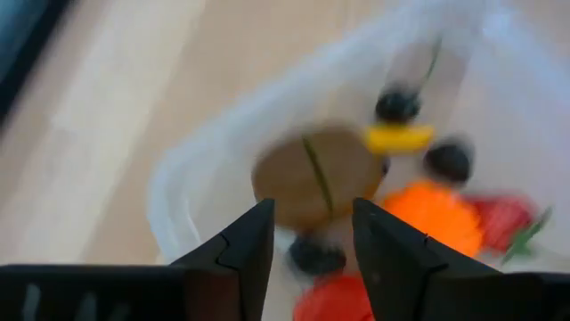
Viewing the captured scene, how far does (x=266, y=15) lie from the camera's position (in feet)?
0.603

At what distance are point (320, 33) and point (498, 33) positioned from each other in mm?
106

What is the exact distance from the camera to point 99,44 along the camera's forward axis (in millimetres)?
190

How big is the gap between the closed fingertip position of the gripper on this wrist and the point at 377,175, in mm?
40

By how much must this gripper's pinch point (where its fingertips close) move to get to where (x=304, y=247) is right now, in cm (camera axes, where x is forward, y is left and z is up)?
(3.1, 0.2, -2.2)

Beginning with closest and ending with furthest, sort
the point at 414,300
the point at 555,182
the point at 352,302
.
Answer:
the point at 414,300 → the point at 352,302 → the point at 555,182

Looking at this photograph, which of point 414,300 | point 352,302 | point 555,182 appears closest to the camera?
point 414,300

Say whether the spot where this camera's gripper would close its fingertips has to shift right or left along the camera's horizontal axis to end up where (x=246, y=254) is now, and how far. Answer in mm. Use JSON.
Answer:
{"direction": "left", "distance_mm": 19}

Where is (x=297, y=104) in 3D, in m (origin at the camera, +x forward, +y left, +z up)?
(0.171, -0.006, 0.035)

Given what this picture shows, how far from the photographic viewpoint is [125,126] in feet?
0.581

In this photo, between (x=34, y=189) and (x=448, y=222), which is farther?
(x=34, y=189)

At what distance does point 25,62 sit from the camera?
19.2 cm

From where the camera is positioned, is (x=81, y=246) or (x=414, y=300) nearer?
(x=414, y=300)

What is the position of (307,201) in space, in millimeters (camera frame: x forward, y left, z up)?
(127, -9, -17)

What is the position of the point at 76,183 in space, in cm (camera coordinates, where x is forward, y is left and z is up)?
(17.2, 12.8, -1.2)

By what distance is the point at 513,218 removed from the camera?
0.435ft

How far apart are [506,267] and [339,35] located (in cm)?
15.9

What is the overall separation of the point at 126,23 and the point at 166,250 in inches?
5.97

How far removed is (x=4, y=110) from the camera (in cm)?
18.7

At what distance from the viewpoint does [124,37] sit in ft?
0.624

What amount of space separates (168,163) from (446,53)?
7.00 inches

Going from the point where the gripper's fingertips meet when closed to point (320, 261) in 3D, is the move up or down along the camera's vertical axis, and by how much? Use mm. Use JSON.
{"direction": "down", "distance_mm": 28}

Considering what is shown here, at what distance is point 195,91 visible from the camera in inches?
7.00

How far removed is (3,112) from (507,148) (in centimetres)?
31.1

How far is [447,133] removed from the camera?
0.536 feet
